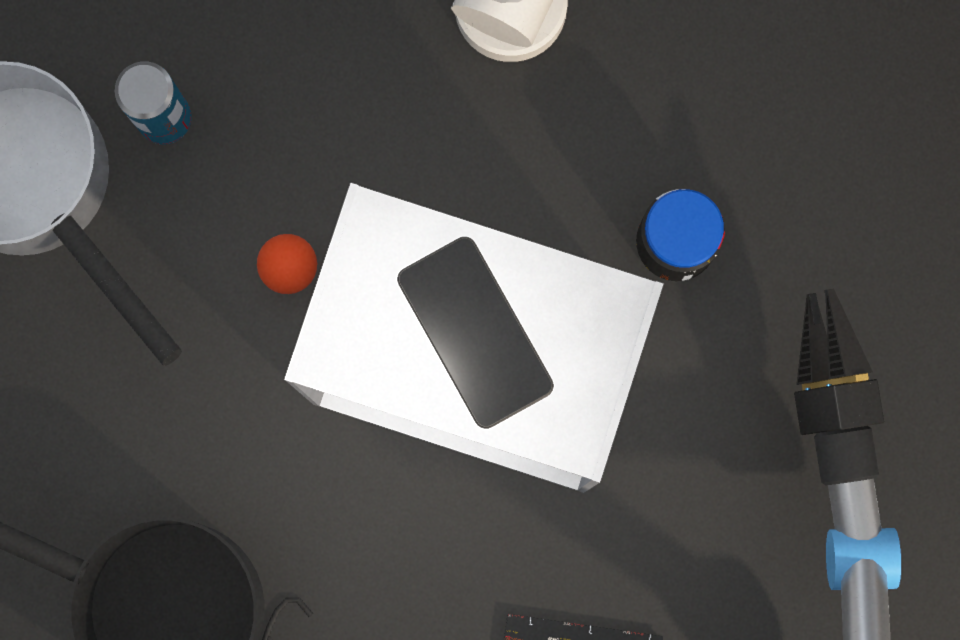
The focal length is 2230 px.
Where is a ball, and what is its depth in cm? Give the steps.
Pixel: (287, 264)
Endpoints: (287, 234), (287, 293)
Size in pixels = 293 − 234 = 59 px
Physical size ≈ 5.5 cm
Depth = focal length × physical size / size in pixels = 2230 × 5.5 / 59 = 207.9 cm
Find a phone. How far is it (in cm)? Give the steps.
Pixel: (475, 332)
Endpoints: (430, 253), (519, 411)
Size in pixels = √((519 − 430)² + (411 − 253)²) = 181 px
Physical size ≈ 14.8 cm
Depth = focal length × physical size / size in pixels = 2230 × 14.8 / 181 = 182.3 cm
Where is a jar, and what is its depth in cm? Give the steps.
Pixel: (680, 235)
Endpoints: (643, 216), (717, 253)
Size in pixels = √((717 − 643)² + (253 − 216)²) = 83 px
Physical size ≈ 7.6 cm
Depth = focal length × physical size / size in pixels = 2230 × 7.6 / 83 = 204.2 cm
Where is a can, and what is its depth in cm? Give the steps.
Pixel: (153, 102)
Endpoints: (131, 120), (175, 85)
Size in pixels = √((175 − 131)² + (120 − 85)²) = 56 px
Physical size ≈ 5.0 cm
Depth = focal length × physical size / size in pixels = 2230 × 5.0 / 56 = 199.1 cm
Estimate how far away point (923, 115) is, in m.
2.15
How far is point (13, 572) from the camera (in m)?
2.10
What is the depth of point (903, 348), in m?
2.12
